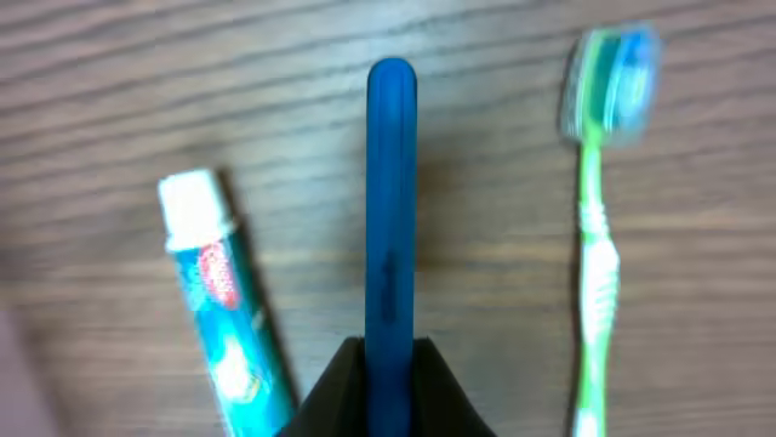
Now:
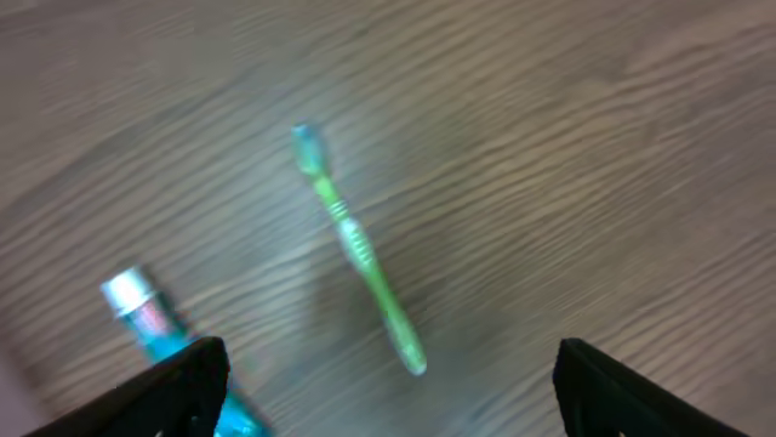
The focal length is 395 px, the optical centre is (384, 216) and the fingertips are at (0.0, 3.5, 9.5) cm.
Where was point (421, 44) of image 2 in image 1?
out of view
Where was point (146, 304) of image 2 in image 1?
[214, 244]
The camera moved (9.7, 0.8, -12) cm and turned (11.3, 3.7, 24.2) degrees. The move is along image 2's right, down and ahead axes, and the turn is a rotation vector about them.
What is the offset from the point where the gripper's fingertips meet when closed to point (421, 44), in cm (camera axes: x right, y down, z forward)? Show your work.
Same point in image 1: out of view, so can't triangulate
Estimated depth: about 28.0 cm
Right of the camera = (x - centre x) * depth / focal length = (421 - 384) * 28.0 / 395 = 2.6 cm
Down from the camera = (y - centre y) * depth / focal length = (44 - 216) * 28.0 / 395 = -12.2 cm
From the fingertips = (right, down, depth) - fingertips = (2.6, -12.2, 28.0) - (0.0, 3.5, 9.5) = (2.6, -15.7, 18.5) cm
Between the fingers? no
